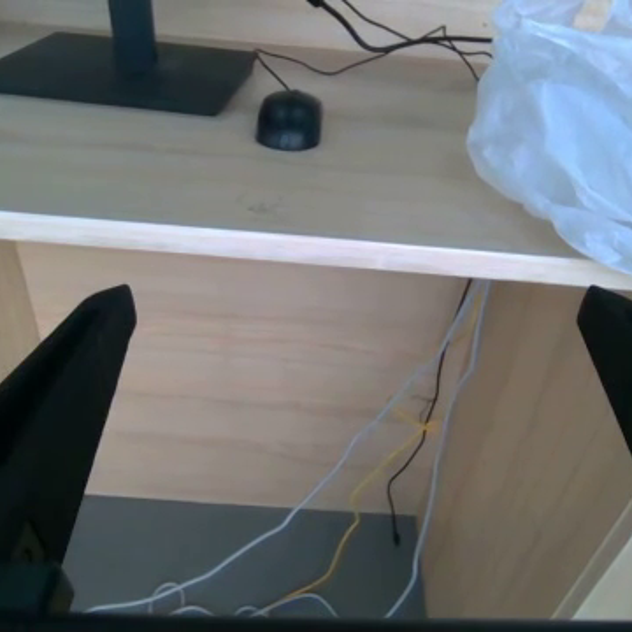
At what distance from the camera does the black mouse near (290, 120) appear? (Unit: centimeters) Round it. 44
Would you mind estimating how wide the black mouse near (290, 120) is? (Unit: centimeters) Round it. 5
